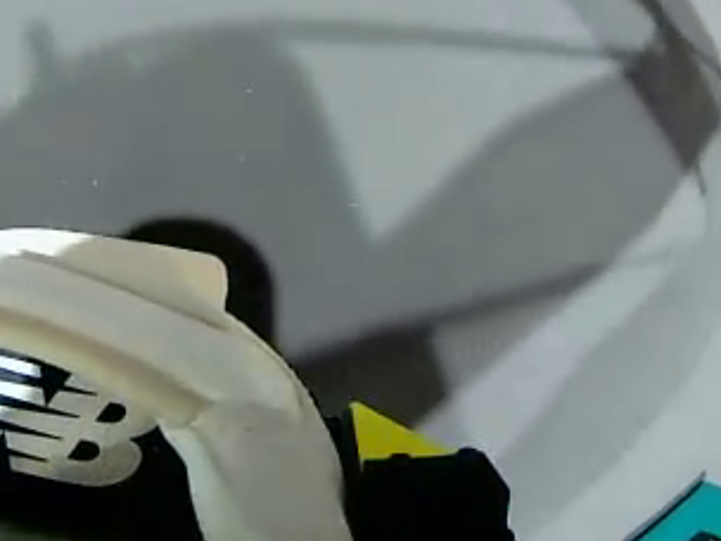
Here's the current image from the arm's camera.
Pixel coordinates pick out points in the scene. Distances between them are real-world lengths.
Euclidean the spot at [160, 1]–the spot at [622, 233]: 28.1 cm
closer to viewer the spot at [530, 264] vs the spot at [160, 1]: the spot at [160, 1]
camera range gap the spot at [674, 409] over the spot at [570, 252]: 7.6 cm
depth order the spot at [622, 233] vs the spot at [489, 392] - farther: the spot at [622, 233]
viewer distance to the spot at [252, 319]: 19.0 cm
